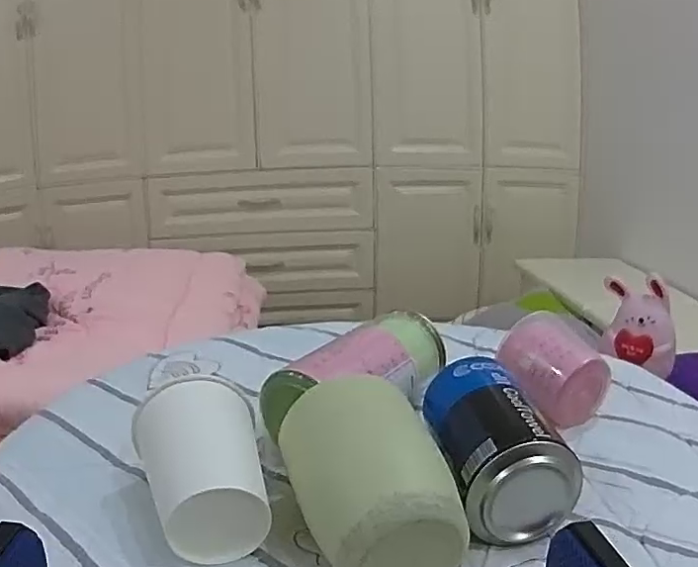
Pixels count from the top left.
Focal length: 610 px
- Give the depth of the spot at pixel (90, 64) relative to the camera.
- Approximately 186.6 cm.
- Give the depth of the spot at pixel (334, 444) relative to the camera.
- Approximately 28.0 cm.
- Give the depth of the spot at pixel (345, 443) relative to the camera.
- Approximately 27.7 cm.
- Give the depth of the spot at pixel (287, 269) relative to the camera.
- Approximately 213.8 cm.
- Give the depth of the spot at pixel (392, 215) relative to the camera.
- Approximately 213.8 cm.
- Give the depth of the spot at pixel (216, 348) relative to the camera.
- Approximately 53.9 cm.
